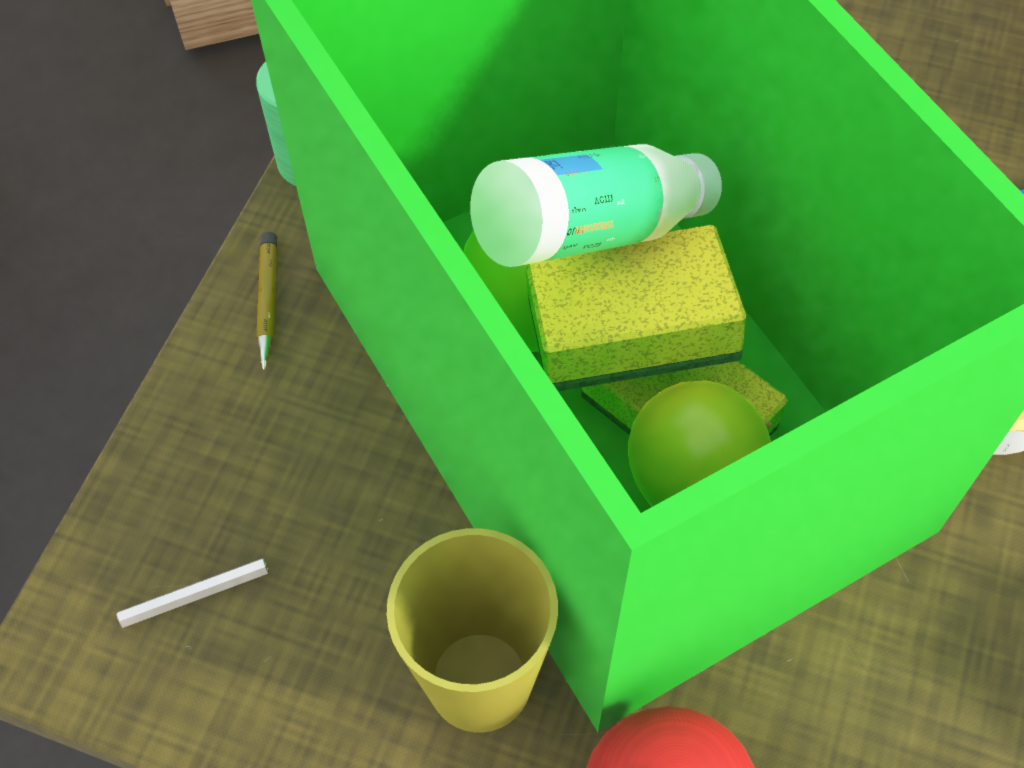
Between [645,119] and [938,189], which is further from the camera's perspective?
[645,119]

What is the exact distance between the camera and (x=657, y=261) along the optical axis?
1.985 ft

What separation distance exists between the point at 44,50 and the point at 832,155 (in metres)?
1.69

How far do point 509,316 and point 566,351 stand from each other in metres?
0.07

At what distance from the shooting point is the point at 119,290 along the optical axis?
1757 mm

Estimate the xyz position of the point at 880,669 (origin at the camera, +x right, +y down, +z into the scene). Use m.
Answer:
(0.174, 0.135, 0.617)

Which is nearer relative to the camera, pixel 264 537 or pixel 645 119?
pixel 264 537

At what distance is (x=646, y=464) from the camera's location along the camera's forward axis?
0.59m

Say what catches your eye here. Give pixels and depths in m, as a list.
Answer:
- pen (266, 294): 0.714 m

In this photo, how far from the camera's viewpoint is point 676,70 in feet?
2.16

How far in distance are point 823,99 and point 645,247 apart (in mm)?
107

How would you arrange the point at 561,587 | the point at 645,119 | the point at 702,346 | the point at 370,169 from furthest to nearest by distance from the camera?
the point at 645,119
the point at 702,346
the point at 561,587
the point at 370,169

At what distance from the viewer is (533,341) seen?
2.163ft

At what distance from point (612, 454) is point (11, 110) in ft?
5.04

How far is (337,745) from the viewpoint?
1.974ft

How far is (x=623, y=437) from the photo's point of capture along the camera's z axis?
67.6 centimetres

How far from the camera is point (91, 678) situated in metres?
0.62

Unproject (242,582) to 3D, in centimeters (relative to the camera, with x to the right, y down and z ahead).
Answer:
(-13.2, 9.7, 63.7)
